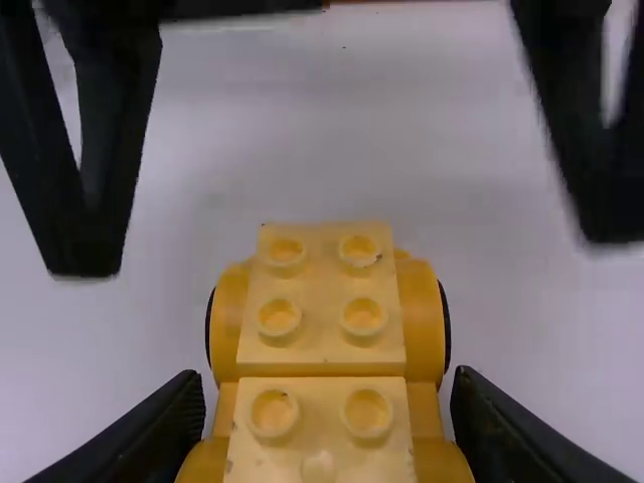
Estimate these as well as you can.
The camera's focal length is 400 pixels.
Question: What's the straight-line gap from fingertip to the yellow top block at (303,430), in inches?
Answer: 1.1 inches.

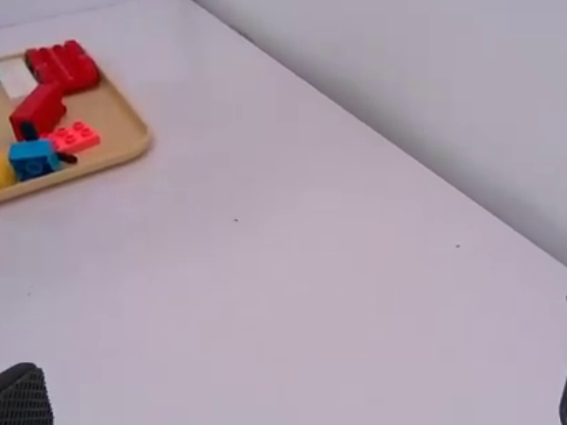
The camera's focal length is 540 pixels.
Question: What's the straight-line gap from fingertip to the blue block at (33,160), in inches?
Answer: 16.4 inches.

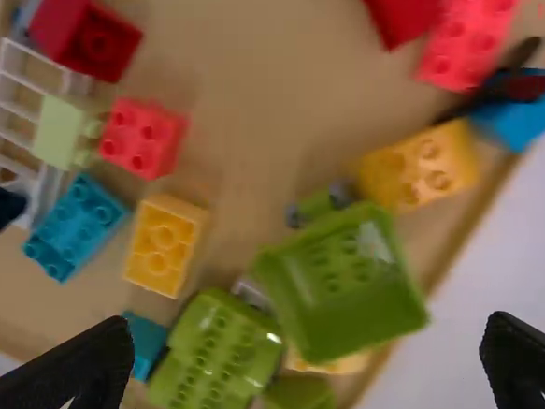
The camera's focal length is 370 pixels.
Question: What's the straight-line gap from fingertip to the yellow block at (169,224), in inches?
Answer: 4.9 inches.

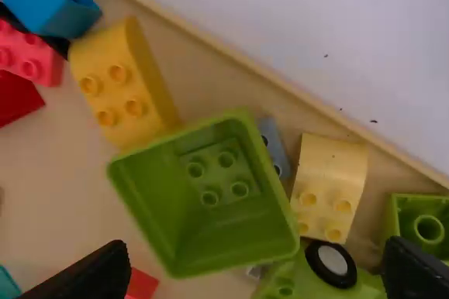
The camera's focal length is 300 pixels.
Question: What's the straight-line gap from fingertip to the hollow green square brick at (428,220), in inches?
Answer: 3.8 inches.

